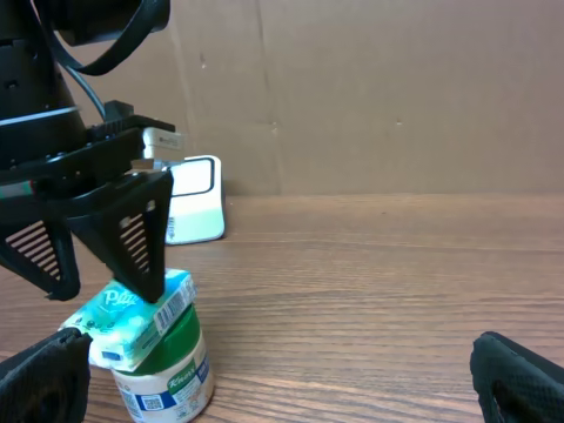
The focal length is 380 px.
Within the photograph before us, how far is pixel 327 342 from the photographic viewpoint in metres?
0.341

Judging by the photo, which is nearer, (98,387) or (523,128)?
(98,387)

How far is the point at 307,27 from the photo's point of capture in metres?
0.538

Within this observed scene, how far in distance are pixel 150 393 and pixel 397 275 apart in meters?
0.276

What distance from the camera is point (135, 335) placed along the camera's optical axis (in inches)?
8.58

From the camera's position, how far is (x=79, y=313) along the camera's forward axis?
0.754ft

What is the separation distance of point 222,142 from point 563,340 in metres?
0.522

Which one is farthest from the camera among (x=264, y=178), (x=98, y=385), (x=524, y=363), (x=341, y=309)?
(x=264, y=178)

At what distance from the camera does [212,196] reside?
0.522 metres

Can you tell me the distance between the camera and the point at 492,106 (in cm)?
52.8

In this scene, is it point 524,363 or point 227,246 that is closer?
point 524,363

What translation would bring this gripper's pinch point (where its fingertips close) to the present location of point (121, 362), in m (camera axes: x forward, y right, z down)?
(0.124, -0.093, 0.052)

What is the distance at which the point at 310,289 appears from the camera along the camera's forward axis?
0.413m

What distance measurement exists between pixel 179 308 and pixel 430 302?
0.248 metres

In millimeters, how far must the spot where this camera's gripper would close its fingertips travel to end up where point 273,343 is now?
267

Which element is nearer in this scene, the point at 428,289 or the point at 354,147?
the point at 428,289

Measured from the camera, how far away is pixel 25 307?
443mm

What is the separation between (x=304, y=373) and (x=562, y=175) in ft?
1.615

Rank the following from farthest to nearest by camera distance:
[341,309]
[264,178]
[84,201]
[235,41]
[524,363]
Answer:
[264,178] → [235,41] → [341,309] → [84,201] → [524,363]

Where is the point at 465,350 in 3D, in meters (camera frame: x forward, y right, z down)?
(0.315, 0.154, 0.117)

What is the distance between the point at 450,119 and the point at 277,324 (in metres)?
0.392

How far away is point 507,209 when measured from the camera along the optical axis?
1.723 feet

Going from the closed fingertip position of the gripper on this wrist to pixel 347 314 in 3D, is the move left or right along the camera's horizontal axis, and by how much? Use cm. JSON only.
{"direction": "right", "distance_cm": 6.2}

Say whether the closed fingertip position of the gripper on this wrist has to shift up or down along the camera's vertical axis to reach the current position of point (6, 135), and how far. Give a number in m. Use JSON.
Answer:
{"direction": "up", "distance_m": 0.072}

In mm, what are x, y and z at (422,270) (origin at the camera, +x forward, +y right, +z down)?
(420, 157, 66)

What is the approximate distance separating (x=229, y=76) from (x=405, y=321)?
44.0 centimetres

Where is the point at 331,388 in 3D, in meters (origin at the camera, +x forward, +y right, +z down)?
(0.297, 0.039, 0.139)
